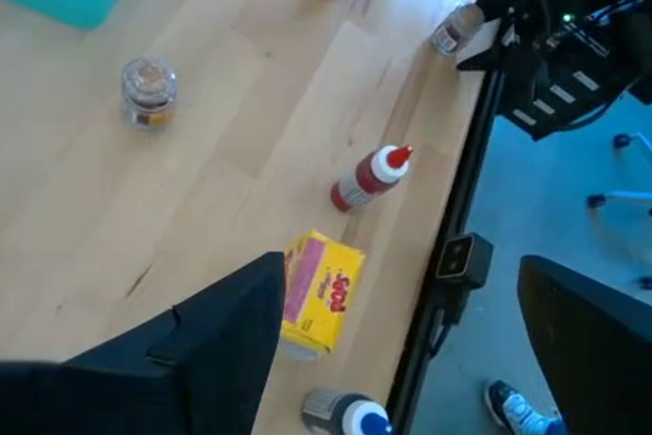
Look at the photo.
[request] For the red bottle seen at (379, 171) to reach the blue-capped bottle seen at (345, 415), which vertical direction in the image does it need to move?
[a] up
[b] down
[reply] [b]
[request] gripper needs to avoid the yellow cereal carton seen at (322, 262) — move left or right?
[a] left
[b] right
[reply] [b]
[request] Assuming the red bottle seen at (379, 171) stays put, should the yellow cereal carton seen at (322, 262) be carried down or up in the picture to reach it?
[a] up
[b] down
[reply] [a]
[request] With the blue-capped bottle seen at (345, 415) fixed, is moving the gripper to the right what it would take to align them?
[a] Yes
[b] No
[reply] [b]
